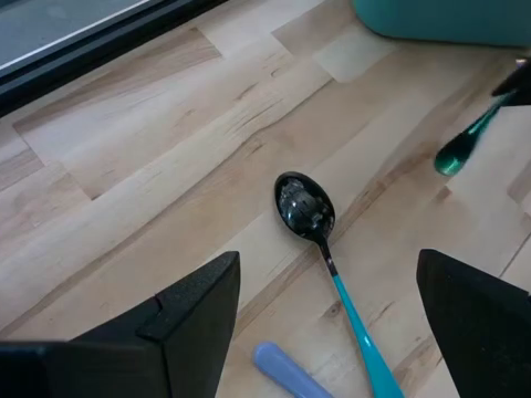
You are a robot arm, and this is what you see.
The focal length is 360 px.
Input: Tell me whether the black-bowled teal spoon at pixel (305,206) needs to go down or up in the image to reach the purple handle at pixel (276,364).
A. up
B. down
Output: B.
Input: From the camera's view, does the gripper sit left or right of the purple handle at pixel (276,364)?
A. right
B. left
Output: A.
